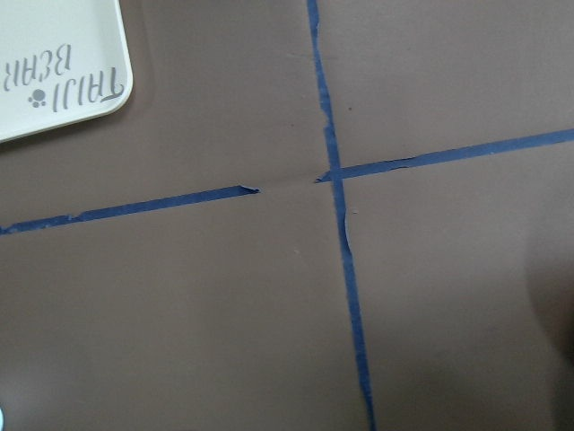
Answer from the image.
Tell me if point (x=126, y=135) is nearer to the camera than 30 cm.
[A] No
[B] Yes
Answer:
A
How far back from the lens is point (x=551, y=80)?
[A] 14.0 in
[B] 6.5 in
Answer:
A
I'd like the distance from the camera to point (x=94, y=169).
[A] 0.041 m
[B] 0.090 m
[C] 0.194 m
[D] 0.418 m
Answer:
D
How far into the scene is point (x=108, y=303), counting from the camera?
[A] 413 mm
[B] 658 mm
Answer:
A
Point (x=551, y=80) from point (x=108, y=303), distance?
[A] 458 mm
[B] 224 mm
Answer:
A
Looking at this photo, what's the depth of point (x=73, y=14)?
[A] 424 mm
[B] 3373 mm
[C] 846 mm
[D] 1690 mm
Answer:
A
